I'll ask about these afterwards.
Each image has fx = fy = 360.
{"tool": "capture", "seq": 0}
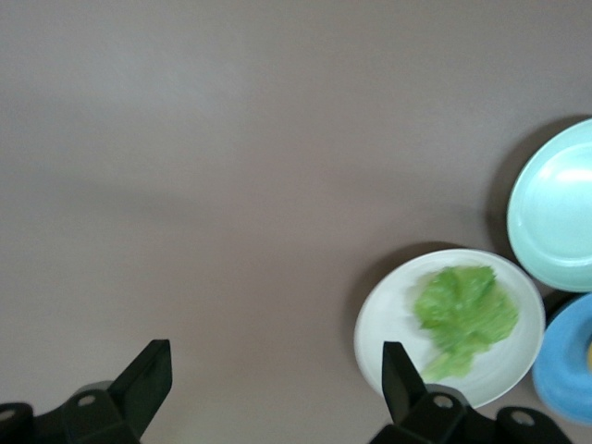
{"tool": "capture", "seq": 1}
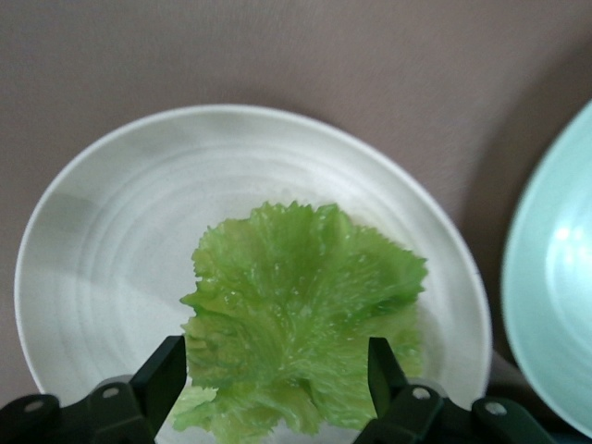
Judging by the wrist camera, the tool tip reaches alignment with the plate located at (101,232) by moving up.
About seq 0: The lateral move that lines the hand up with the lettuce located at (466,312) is 214 millimeters to the right.
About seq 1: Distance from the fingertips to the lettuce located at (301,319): 27 millimeters.
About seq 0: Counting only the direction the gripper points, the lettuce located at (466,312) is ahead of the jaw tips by 266 millimeters.
